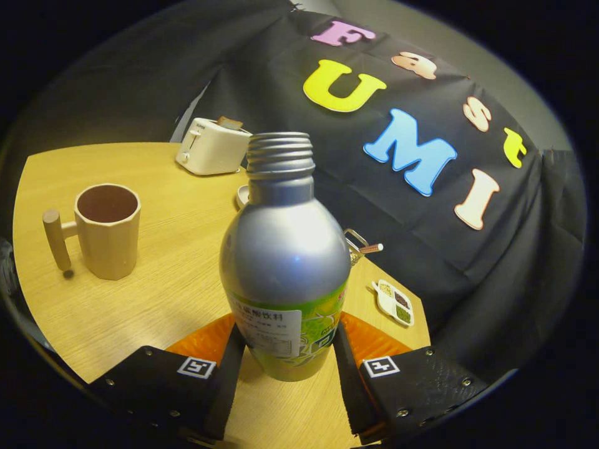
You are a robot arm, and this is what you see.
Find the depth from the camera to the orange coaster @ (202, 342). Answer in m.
0.088m
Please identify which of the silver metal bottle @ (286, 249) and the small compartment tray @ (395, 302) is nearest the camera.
the silver metal bottle
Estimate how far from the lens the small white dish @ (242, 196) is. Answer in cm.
51.7cm
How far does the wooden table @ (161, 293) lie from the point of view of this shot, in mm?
210mm
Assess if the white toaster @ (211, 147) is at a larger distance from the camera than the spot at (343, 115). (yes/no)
no
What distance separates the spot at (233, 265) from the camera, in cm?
7.7cm
